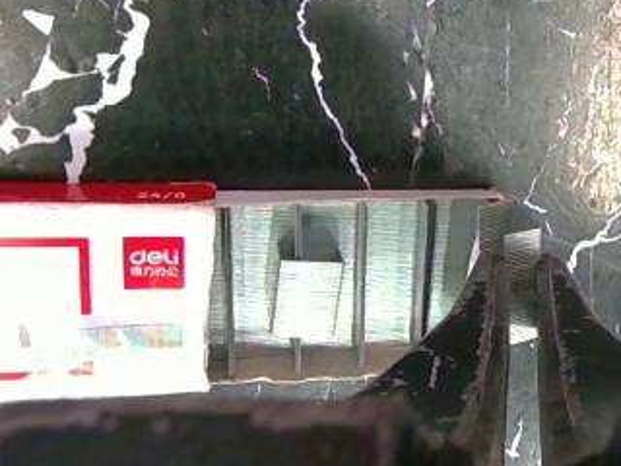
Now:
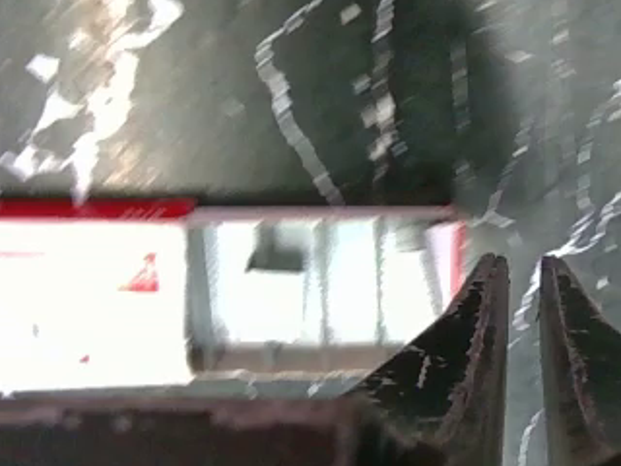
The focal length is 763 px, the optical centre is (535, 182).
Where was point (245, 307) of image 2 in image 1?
[273, 302]
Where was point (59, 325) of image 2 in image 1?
[47, 330]
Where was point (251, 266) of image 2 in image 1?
[280, 257]
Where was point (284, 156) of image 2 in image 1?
[317, 132]
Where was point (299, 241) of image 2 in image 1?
[335, 228]
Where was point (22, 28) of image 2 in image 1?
out of view
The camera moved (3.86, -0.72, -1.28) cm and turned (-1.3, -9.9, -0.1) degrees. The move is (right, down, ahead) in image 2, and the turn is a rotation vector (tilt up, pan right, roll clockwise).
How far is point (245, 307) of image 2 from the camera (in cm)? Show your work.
Same point in image 1: (273, 302)
Lens distortion: small
Corrected for the turn = (273, 302) rotated by (1.3, 9.9, 0.1) degrees = (414, 279)
Disparity in x = 414 - 245 = 169 px
Pixels from centre = 414 - 535 = -121 px
Depth = (focal length · move right - pixels from centre · move ahead) / disparity = (763 · 3.86 - (-121) · (-1.28)) / 169 = (2945.18 - 154.88) / 169 = 2790.3 / 169 = 16.5 cm
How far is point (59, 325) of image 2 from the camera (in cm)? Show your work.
Same point in image 1: (47, 330)
Lens distortion: too large to triangulate
Depth by eye ≈ 15.8 cm
